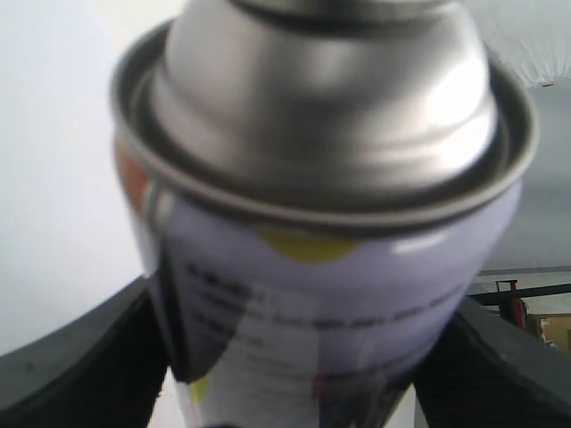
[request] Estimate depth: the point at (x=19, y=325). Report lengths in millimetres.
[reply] 146 millimeters
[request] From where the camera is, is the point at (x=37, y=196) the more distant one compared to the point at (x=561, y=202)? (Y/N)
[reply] N
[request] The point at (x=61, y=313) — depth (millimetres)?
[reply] 161 millimeters
